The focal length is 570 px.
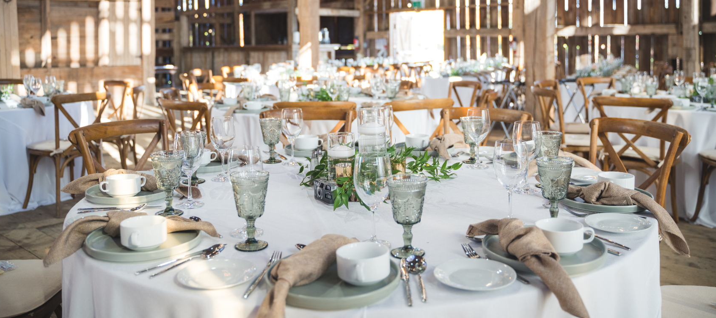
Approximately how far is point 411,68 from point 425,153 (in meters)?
9.35

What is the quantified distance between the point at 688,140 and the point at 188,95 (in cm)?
558

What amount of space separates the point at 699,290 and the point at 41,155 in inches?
164

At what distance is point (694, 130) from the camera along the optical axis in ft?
13.0

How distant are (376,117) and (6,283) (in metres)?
1.56

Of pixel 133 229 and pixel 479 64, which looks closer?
pixel 133 229

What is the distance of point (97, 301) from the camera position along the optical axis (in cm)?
122

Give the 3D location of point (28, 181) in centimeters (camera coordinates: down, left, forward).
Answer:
(17, 249, 434)

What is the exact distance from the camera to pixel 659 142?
13.8 feet

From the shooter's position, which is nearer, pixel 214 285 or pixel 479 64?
pixel 214 285

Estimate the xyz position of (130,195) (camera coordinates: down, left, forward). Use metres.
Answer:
(0.11, 0.68, 1.71)

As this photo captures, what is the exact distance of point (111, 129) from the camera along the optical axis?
2.58 metres

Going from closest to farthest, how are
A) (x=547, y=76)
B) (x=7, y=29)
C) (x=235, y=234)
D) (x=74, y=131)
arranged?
(x=235, y=234) < (x=74, y=131) < (x=547, y=76) < (x=7, y=29)

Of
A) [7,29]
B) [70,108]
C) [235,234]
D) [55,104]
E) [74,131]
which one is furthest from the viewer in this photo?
[7,29]

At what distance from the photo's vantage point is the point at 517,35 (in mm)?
11212

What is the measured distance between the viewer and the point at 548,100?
6.12 metres

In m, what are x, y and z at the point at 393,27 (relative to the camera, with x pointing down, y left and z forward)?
(-3.33, -0.90, 14.55)

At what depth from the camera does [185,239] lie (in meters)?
1.33

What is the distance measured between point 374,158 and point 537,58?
632cm

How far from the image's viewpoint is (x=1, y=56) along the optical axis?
8404 millimetres

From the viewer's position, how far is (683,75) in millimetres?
5476

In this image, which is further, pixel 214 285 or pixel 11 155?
pixel 11 155

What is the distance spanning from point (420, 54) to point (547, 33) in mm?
8673
